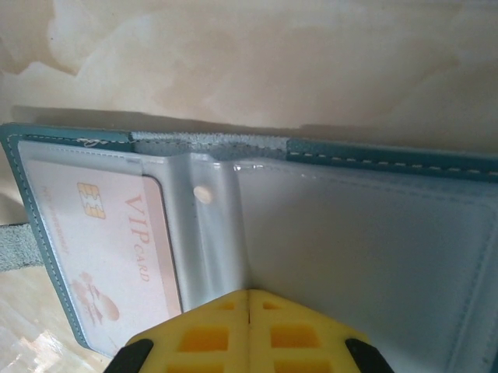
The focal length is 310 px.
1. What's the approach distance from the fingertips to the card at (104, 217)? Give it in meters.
0.013 m
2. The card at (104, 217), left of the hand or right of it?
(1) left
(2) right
1
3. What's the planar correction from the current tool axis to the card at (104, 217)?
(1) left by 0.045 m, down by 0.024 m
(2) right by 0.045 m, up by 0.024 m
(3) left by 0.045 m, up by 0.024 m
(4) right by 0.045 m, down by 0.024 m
3
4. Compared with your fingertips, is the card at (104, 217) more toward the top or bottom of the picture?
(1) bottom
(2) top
2
